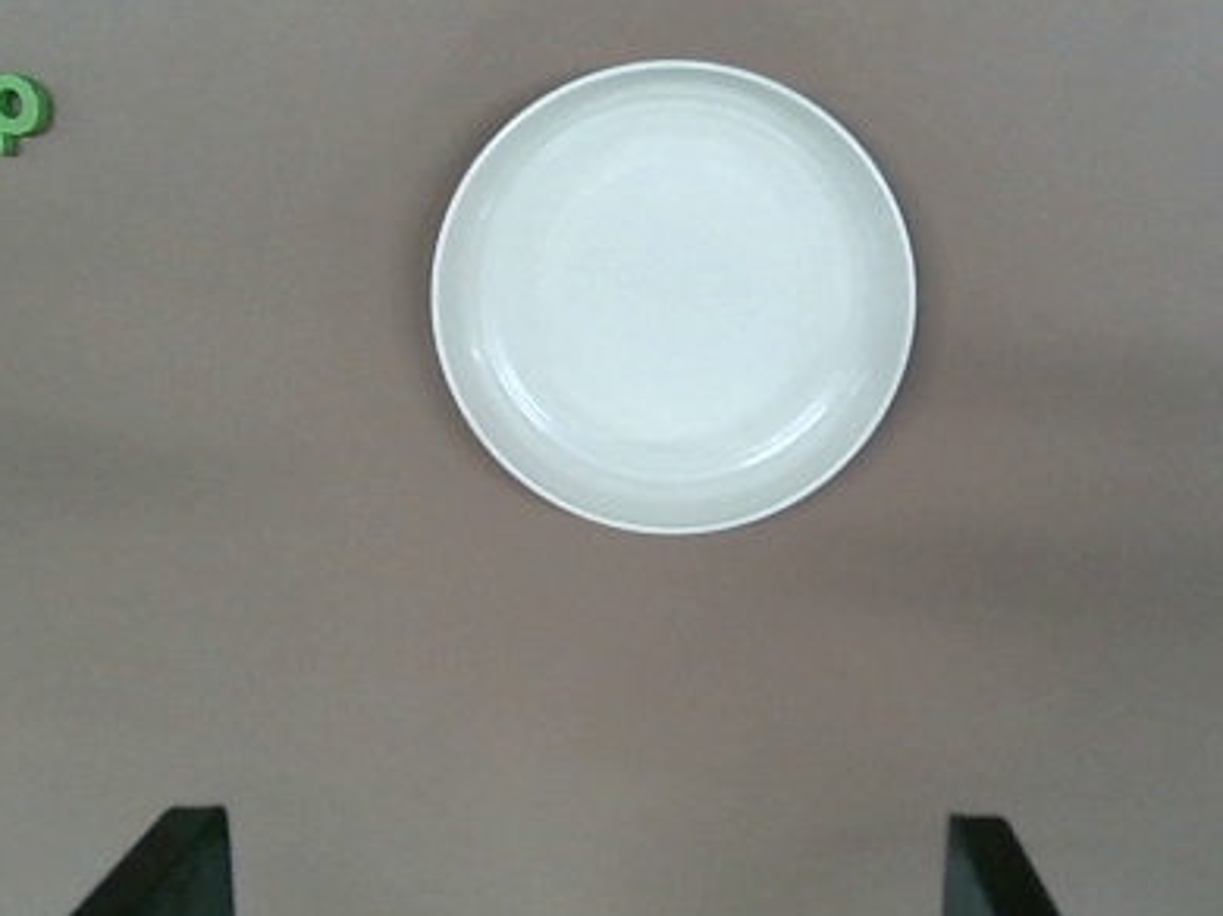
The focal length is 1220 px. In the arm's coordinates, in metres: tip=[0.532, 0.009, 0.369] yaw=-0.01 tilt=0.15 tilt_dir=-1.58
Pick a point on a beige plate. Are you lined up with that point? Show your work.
Beige plate: at (672, 296)
Going straight down, the gripper lands at: (642, 314)
Gap right in the picture ≈ 0.013 m
Gap up in the picture ≈ 0.007 m
Picture right, in the arm's axes = (cos(yaw), sin(yaw)) = (cos(-0.01), sin(-0.01)) = (1.000, -0.010)
Picture up, in the arm's axes = (-sin(yaw), cos(yaw)) = (0.010, 1.000)
Move = gap right × picture right + gap up × picture up = 0.013 × (1.000, -0.010) + 0.007 × (0.010, 1.000) = (0.013, 0.007) m
Target = tip + move = (0.532, 0.009) + (0.013, 0.007) = (0.545, 0.016) m
Length of the move = √(0.013² + 0.007²) = 0.015 m
Lined up (within 0.02 m)? 0.015 < 0.02, so yes
